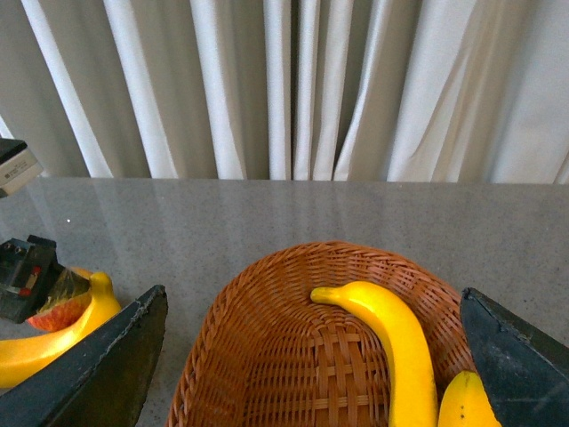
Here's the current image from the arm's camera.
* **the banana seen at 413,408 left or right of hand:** right
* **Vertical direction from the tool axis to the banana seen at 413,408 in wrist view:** down
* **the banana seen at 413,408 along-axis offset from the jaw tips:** 7.4 cm
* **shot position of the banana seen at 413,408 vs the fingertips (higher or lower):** lower
